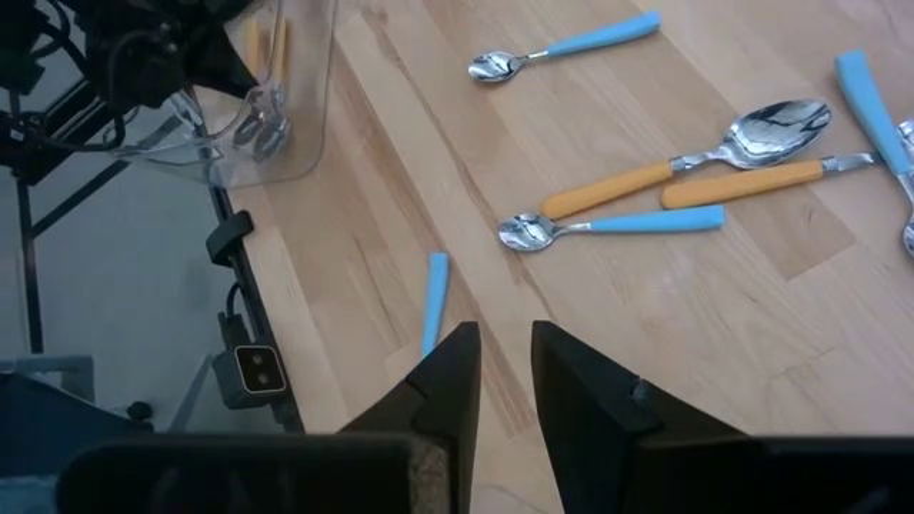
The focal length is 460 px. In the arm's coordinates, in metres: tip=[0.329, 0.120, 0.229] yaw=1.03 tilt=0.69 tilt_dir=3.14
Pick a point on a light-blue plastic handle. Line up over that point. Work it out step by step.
Light-blue plastic handle: pixel (854, 77)
Going straight down, the gripper lands at: (607, 356)
Gap right in the image ≈ 0.167 m
Gap up in the image ≈ 0.176 m
Image right, in the arm's axes = (cos(yaw), sin(yaw)) = (cos(1.03), sin(1.03)) = (0.515, 0.857)
Image up, in the arm's axes = (-sin(yaw), cos(yaw)) = (-0.857, 0.515)
Move = gap right × image right + gap up × image up = 0.167 × (0.515, 0.857) + 0.176 × (-0.857, 0.515) = (-0.065, 0.234) m
Target = tip + move = (0.329, 0.120) + (-0.065, 0.234) = (0.264, 0.354) m
Distance to move = √((-0.065)² + 0.234²) = 0.243 m
Lined up before the move (within 0.02 m)? 0.243 ≥ 0.02, so no
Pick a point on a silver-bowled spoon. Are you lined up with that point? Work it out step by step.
Silver-bowled spoon: pixel (496, 64)
Going straight down, the gripper lands at: (607, 356)
Gap right in the image ≈ -0.074 m
Gap up in the image ≈ 0.245 m
Image right, in the arm's axes = (cos(yaw), sin(yaw)) = (cos(1.03), sin(1.03)) = (0.515, 0.857)
Image up, in the arm's axes = (-sin(yaw), cos(yaw)) = (-0.857, 0.515)
Move = gap right × image right + gap up × image up = -0.074 × (0.515, 0.857) + 0.245 × (-0.857, 0.515) = (-0.248, 0.063) m
Target = tip + move = (0.329, 0.120) + (-0.248, 0.063) = (0.081, 0.183) m
Distance to move = √((-0.248)² + 0.063²) = 0.256 m
Lined up (within 0.02 m)? 0.256 ≥ 0.02, so no
